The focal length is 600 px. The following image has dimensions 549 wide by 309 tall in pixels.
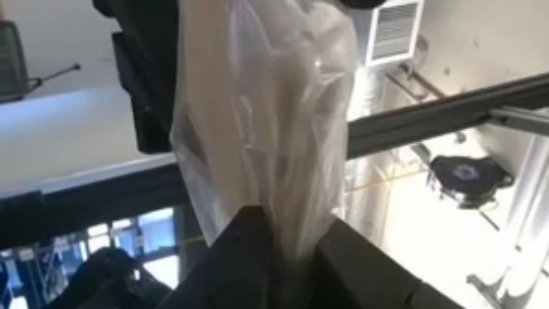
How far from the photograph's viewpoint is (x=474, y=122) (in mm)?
727

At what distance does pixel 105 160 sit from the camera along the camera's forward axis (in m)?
4.386

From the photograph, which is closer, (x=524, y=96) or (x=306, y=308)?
(x=306, y=308)

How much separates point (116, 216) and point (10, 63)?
304.7 centimetres

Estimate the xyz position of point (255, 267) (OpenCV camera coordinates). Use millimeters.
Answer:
(-3, 15, 79)

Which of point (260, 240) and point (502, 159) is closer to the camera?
point (260, 240)

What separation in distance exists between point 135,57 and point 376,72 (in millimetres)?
3424

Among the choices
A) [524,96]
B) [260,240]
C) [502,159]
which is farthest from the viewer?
[502,159]

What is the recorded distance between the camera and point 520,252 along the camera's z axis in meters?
2.590

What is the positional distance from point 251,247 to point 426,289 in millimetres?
25

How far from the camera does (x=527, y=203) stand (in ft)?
8.285

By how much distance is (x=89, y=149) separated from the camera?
4.354 metres

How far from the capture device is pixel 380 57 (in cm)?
323.8

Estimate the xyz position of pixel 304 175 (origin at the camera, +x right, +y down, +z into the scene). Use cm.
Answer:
(0.4, 0.3, 9.2)

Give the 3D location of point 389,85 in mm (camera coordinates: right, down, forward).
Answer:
(685, -421, 3640)

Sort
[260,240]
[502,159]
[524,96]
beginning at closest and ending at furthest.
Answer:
[260,240]
[524,96]
[502,159]

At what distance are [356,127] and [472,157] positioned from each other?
2.539 m

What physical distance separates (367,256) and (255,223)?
2.0 cm

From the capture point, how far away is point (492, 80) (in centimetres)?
291.7

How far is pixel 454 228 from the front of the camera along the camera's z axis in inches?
123.37

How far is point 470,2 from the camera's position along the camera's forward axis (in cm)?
295.3
